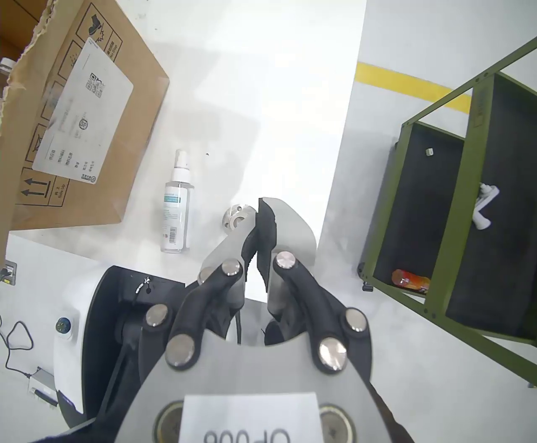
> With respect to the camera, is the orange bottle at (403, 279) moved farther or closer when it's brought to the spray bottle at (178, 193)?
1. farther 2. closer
2. closer
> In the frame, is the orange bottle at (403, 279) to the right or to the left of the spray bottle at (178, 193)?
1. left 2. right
2. right
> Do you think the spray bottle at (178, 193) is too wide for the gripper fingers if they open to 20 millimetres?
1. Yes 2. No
1. Yes
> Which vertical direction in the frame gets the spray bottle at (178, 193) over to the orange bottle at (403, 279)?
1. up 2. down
2. down
